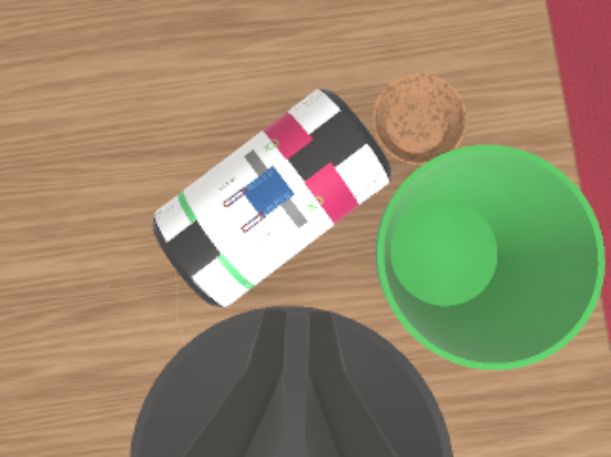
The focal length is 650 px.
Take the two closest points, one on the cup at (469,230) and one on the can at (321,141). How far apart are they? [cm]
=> 1.1 cm.
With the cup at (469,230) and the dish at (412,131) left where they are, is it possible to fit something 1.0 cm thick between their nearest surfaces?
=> Yep.
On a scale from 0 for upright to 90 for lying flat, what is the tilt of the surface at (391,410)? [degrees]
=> 38°.
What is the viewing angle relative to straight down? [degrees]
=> 3°.
